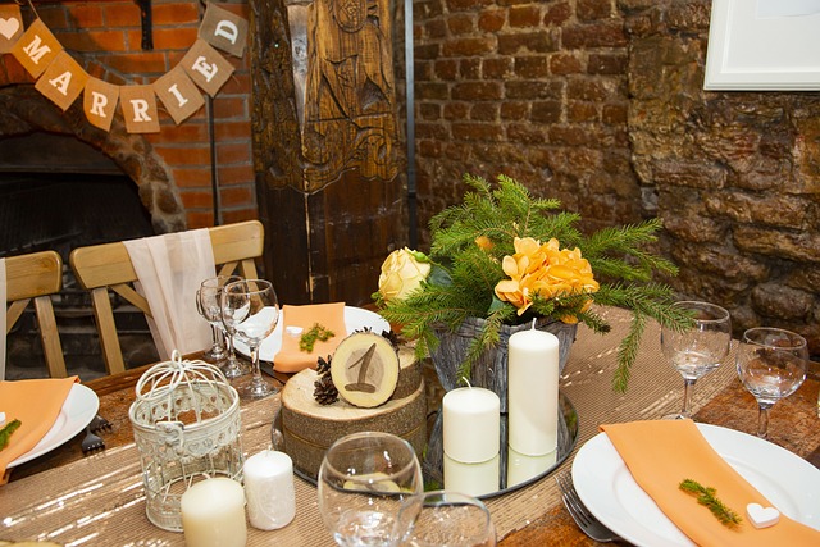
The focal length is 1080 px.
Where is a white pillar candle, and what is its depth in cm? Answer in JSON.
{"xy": [533, 392], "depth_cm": 133.3}
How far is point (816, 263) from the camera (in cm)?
233.6
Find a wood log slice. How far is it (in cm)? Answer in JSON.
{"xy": [344, 422], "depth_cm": 131.9}
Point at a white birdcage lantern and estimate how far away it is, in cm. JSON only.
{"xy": [183, 433], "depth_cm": 122.8}
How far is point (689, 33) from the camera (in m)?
2.420
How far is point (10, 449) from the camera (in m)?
1.377
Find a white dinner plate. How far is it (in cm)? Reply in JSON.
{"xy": [350, 322], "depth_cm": 181.5}
